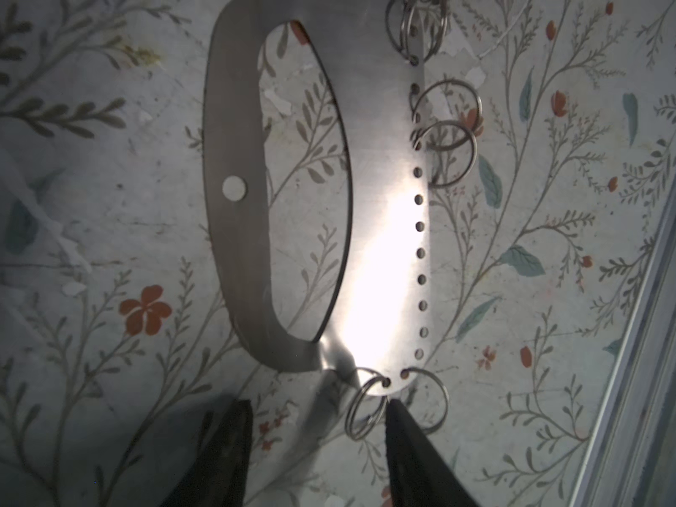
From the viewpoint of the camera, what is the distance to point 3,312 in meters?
0.070

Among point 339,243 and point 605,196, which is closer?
point 339,243

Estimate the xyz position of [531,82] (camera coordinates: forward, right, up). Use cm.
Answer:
(14.2, 9.1, 7.6)

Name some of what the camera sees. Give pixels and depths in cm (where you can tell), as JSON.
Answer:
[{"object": "split ring", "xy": [365, 408]}, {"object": "keyring", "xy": [473, 157]}, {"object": "counter", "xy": [86, 220], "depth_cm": 7.7}]

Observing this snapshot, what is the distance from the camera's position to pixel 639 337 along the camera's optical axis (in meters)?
0.188

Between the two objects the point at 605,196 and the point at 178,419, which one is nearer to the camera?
the point at 178,419

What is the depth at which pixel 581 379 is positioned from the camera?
0.168 m

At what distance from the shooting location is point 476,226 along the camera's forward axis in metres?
0.133

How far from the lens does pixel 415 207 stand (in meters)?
0.118

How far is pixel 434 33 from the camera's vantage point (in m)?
0.120

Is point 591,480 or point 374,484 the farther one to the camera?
point 591,480

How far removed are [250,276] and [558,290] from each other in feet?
0.513

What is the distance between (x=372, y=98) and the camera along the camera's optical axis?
0.109m

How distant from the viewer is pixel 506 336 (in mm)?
144

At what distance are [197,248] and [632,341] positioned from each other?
247mm

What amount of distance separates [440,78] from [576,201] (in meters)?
0.099

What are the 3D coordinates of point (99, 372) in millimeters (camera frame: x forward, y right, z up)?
(79, -71, -33)
